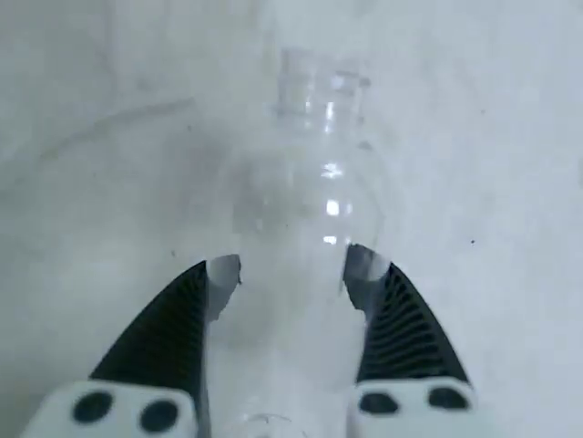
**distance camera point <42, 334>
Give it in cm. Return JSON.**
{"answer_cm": 15.5}

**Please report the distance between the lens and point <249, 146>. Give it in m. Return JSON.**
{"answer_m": 0.140}

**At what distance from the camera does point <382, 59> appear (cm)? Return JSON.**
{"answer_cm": 13.4}

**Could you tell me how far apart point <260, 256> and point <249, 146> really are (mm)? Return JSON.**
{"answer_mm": 40}

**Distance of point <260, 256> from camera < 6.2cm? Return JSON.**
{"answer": false}

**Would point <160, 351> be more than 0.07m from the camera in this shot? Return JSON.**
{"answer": true}

